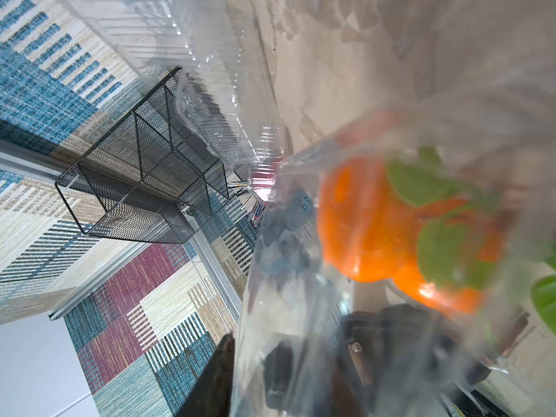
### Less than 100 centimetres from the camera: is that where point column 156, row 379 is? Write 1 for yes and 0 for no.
1

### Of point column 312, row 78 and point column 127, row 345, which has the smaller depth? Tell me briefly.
Going with point column 312, row 78.

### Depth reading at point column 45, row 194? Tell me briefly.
Depth: 44.8 centimetres.

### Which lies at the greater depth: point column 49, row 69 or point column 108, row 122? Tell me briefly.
Looks like point column 108, row 122.

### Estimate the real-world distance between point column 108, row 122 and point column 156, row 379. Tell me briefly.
72.8 centimetres

